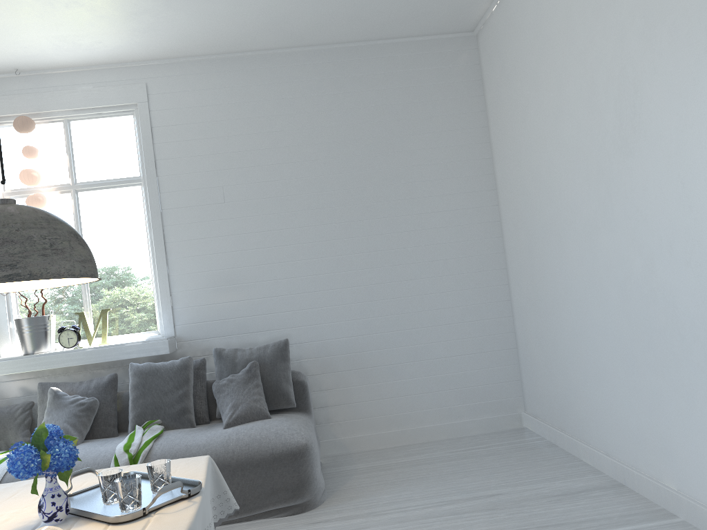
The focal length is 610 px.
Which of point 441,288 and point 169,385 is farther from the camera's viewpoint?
point 441,288

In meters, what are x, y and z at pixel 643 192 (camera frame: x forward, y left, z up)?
(3.30, -1.57, 0.45)

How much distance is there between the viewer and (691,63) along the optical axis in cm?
280

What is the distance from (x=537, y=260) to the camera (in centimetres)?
490

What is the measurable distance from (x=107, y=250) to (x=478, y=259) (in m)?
3.35

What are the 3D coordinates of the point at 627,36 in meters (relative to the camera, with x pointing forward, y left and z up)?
(3.28, -1.47, 1.28)

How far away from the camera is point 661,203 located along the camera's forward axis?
10.4 feet

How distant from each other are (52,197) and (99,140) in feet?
2.16

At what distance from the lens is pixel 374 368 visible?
18.2 ft

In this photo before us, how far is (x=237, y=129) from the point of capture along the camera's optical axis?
551cm

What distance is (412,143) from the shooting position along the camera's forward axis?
563 cm

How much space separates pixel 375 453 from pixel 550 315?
1.91 m

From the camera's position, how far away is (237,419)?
14.8ft

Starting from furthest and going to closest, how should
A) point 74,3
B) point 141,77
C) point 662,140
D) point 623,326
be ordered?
1. point 141,77
2. point 74,3
3. point 623,326
4. point 662,140

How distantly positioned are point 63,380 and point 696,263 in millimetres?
4893

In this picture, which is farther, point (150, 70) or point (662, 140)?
point (150, 70)

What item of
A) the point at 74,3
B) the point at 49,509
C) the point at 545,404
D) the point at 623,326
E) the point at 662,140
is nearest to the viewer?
the point at 49,509

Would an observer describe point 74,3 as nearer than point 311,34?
Yes

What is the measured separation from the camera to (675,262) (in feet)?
10.2

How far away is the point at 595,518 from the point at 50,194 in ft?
16.3

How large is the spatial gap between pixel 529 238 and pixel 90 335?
379 centimetres

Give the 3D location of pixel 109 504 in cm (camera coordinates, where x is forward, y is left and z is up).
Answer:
(235, 94, -87)

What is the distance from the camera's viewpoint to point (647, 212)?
3.29m
